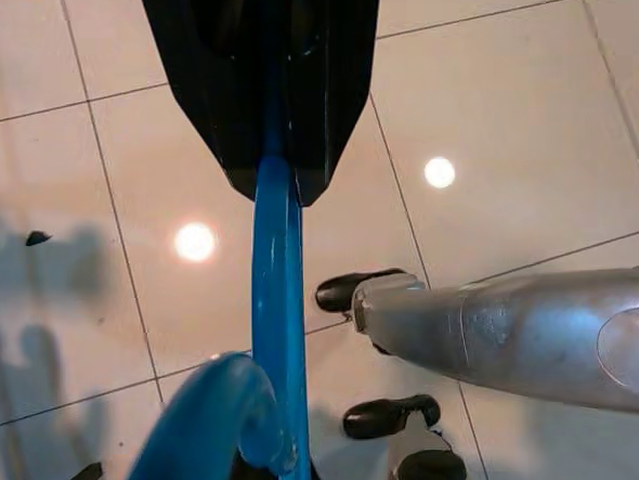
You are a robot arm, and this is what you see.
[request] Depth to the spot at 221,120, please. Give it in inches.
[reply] ~2.9in
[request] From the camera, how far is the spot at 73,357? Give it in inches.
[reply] ~29.5in
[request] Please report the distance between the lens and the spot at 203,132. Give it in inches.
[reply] ~3.0in
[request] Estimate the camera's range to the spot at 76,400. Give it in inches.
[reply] ~29.2in
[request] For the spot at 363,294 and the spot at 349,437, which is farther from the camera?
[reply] the spot at 349,437
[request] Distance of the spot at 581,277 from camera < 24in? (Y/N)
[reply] Y
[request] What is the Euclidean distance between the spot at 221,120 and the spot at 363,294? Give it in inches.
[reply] ~19.5in
